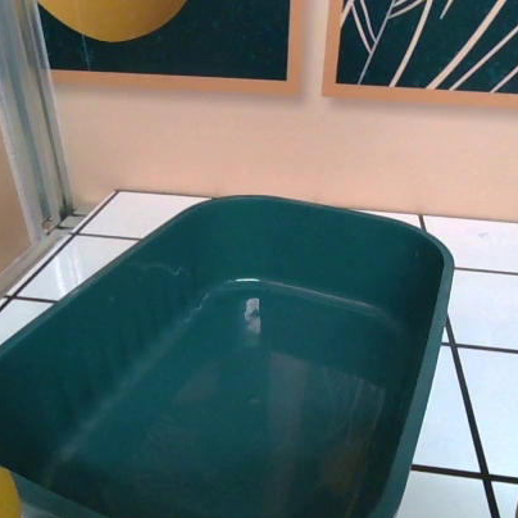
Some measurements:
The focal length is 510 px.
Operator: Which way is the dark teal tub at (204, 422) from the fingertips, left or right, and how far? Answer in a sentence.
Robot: With respect to the gripper tips, the lateral displacement of the dark teal tub is 3 cm to the left.
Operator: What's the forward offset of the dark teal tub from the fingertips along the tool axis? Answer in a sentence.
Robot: In the gripper's forward direction, the gap from the tips to the dark teal tub measures 14 cm.
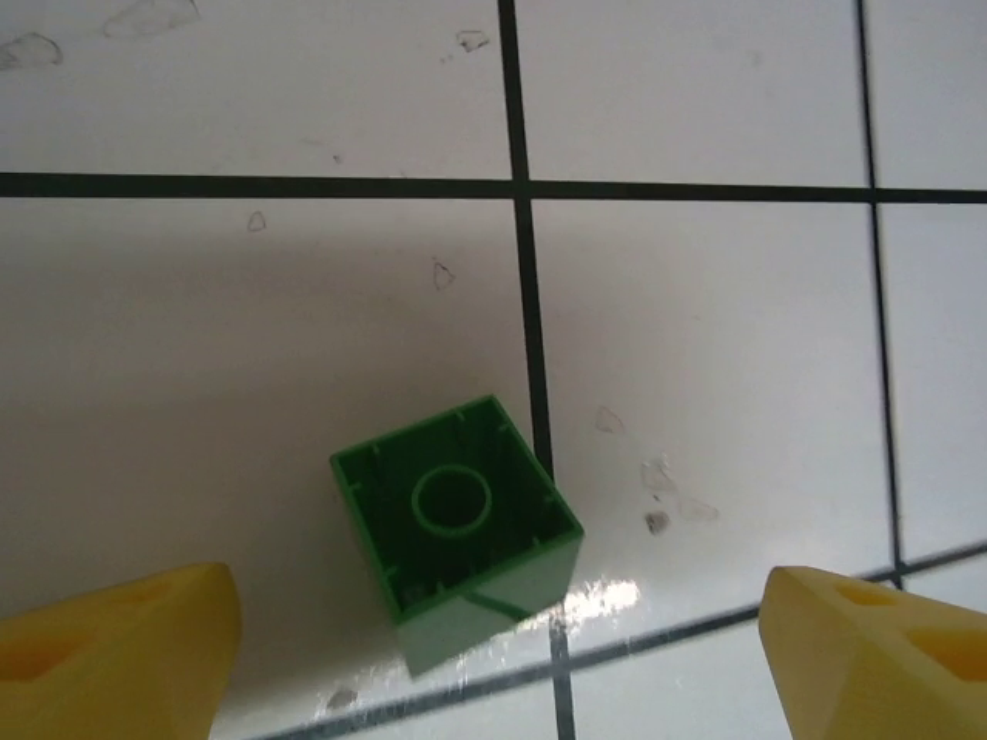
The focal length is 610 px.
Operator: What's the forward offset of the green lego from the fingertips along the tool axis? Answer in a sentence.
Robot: In the gripper's forward direction, the gap from the tips to the green lego measures 1 cm.
